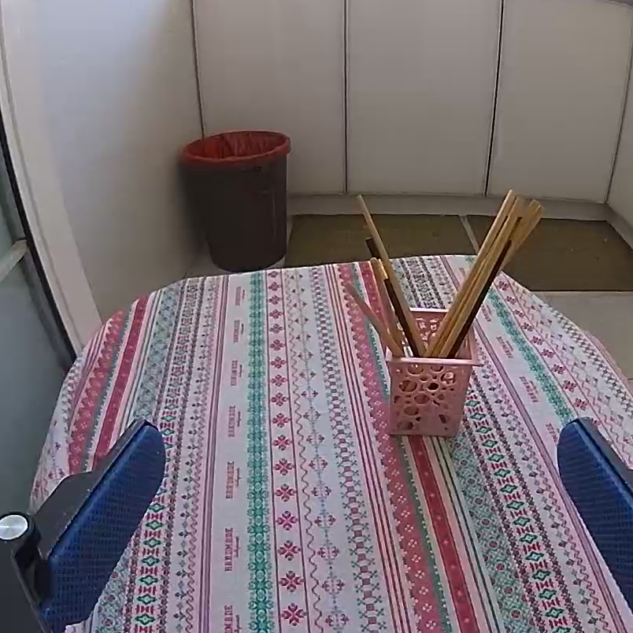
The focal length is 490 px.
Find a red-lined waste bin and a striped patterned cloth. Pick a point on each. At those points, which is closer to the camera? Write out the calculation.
Red-lined waste bin: pixel (235, 172), depth ≈ 102.2 cm
Striped patterned cloth: pixel (331, 595), depth ≈ 31.6 cm
Comparison: 31.6 < 102.2
Closer: striped patterned cloth
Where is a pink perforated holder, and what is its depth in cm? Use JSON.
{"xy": [427, 389], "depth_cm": 41.7}
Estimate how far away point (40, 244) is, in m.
0.408
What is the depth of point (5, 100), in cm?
32.4
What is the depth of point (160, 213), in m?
0.980
